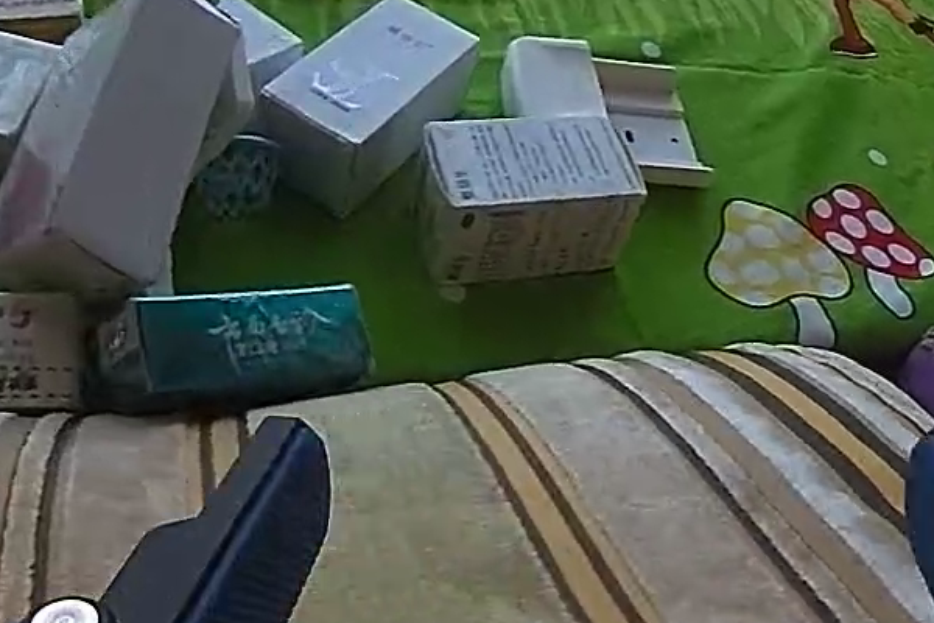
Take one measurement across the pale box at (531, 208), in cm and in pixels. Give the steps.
True size ~ 5.3 cm
Edge pixels: (528, 119), (535, 276)
Size in pixels = sqrt((535 - 528)**2 + (276 - 119)**2) = 157 px
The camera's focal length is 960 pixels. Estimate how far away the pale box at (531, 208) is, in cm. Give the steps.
Distance = focal length * true size / size in pixels = 960 * 5.3 / 157 = 32.4 cm
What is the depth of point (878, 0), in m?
0.574
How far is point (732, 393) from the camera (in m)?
0.261
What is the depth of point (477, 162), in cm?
30.8
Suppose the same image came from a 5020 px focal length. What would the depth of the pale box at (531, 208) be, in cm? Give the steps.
Distance = focal length * true size / size in pixels = 5020 * 5.3 / 157 = 169.5 cm
